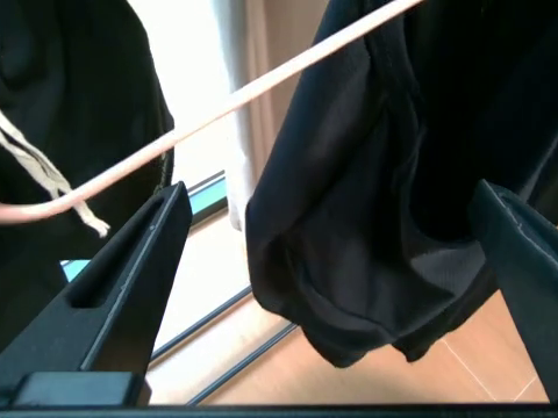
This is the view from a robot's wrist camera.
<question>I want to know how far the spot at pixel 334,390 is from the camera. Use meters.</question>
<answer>That's 0.993 m.</answer>
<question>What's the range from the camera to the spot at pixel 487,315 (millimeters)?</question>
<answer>Approximately 1076 mm.</answer>
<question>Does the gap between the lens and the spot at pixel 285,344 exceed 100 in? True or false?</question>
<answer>false</answer>
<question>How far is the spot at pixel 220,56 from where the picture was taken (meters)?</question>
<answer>About 0.566 m.</answer>
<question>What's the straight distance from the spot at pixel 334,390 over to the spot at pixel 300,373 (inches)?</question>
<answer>3.9 in or so.</answer>
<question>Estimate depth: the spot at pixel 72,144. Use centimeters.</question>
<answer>37.3 cm or so.</answer>
